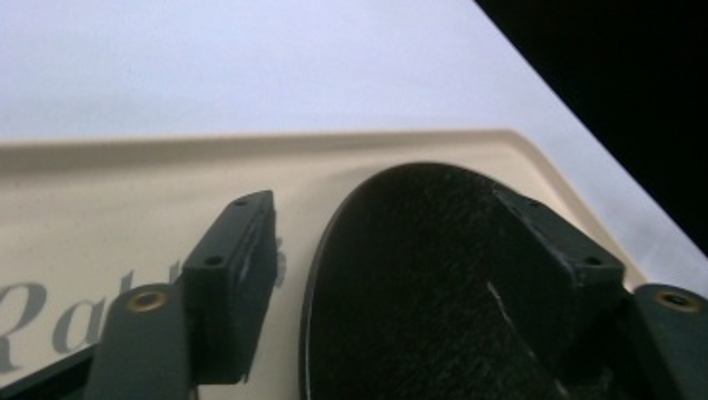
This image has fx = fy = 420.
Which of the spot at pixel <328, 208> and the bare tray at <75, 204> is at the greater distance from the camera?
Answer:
the spot at pixel <328, 208>
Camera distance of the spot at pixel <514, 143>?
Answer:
approx. 0.324 m
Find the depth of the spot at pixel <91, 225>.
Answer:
approx. 0.117 m
